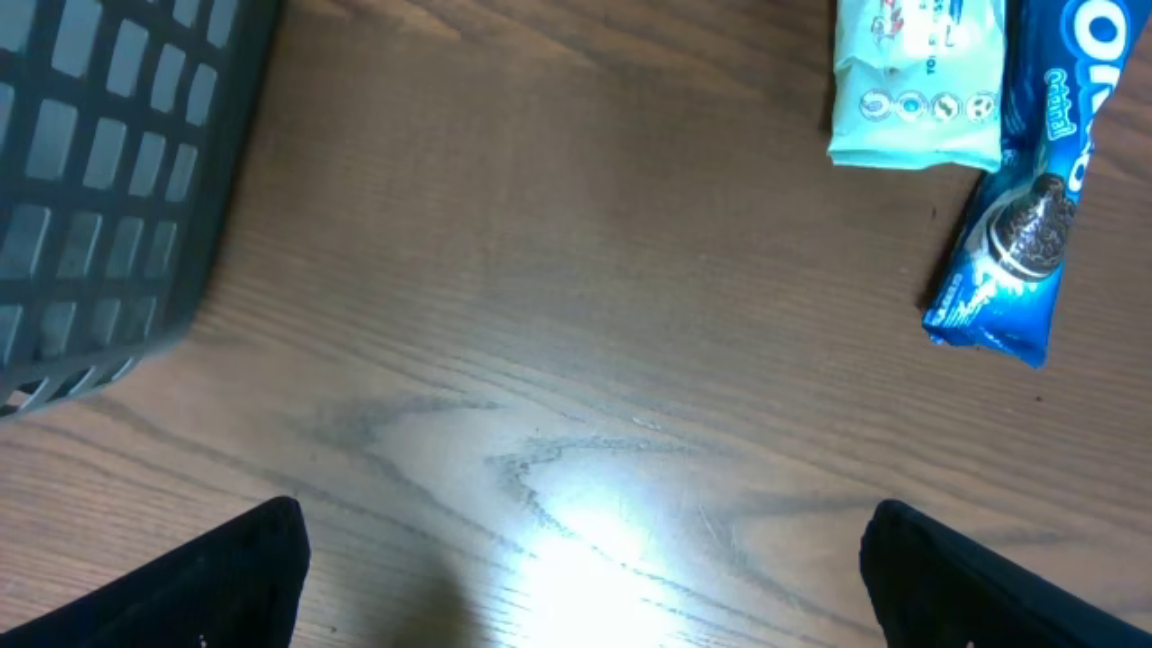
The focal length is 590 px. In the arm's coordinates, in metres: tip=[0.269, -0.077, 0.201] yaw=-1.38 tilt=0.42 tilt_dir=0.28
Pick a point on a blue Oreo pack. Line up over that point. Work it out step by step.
Blue Oreo pack: pixel (1073, 35)
Going straight down, the gripper lands at: (592, 374)
Offset right in the picture ≈ 0.202 m
Offset up in the picture ≈ 0.153 m
Picture right, in the arm's axes = (cos(yaw), sin(yaw)) = (cos(-1.38), sin(-1.38)) = (0.190, -0.982)
Picture up, in the arm's axes = (-sin(yaw), cos(yaw)) = (0.982, 0.190)
Move = offset right × picture right + offset up × picture up = 0.202 × (0.190, -0.982) + 0.153 × (0.982, 0.190) = (0.189, -0.169) m
New position = tip + move = (0.269, -0.077) + (0.189, -0.169) = (0.458, -0.246) m
Distance to move = √(0.189² + (-0.169)²) = 0.254 m
Already lined up (within 0.02 m)? 0.254 ≥ 0.02, so no
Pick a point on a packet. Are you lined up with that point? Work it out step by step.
Packet: pixel (918, 69)
Going straight down, the gripper lands at: (592, 374)
Offset right in the picture ≈ 0.145 m
Offset up in the picture ≈ 0.143 m
Picture right, in the arm's axes = (cos(yaw), sin(yaw)) = (cos(-1.38), sin(-1.38)) = (0.190, -0.982)
Picture up, in the arm's axes = (-sin(yaw), cos(yaw)) = (0.982, 0.190)
Move = offset right × picture right + offset up × picture up = 0.145 × (0.190, -0.982) + 0.143 × (0.982, 0.190) = (0.168, -0.115) m
New position = tip + move = (0.269, -0.077) + (0.168, -0.115) = (0.437, -0.192) m
Distance to move = √(0.168² + (-0.115)²) = 0.204 m
Lined up (within 0.02 m)? 0.204 ≥ 0.02, so no
